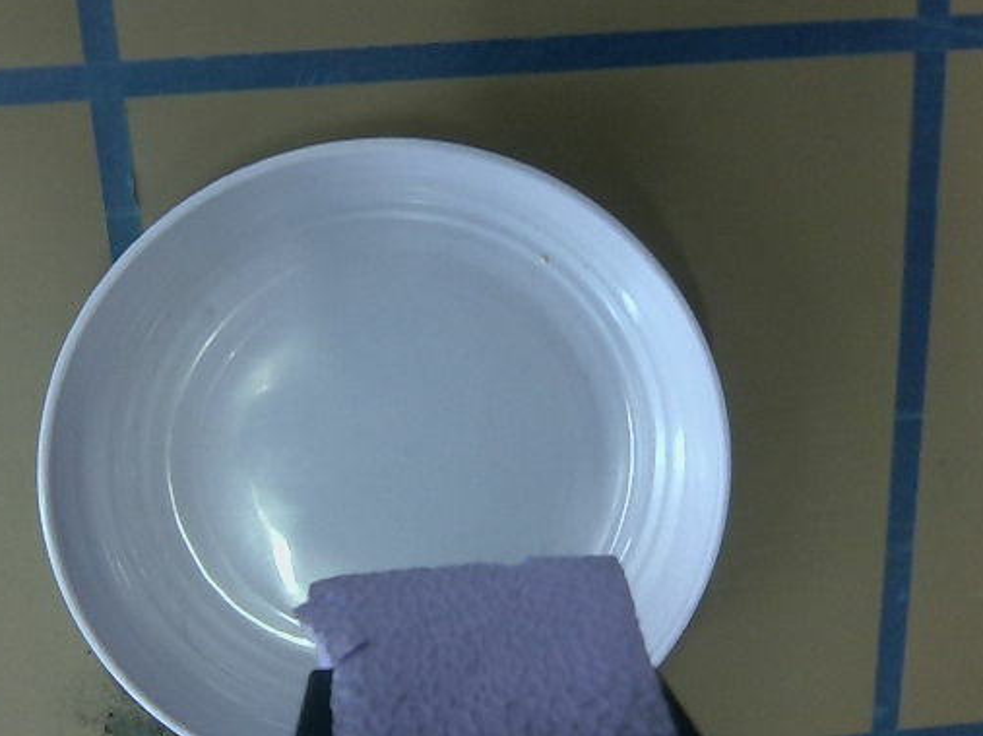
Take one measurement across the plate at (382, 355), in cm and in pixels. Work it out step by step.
Real size ≈ 19.5 cm
Opposite edges: (42, 522), (705, 344)
Size in the image = √((705 - 42)² + (522 - 344)²) = 686 px
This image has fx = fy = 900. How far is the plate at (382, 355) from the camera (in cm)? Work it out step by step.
Distance from the camera = focal length · real size / size in the image = 900 · 19.5 / 686 = 25.6 cm
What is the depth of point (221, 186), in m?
0.235
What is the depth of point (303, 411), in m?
0.275
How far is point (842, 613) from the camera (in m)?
0.308
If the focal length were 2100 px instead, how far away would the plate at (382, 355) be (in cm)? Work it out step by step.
Distance from the camera = focal length · real size / size in the image = 2100 · 19.5 / 686 = 59.7 cm
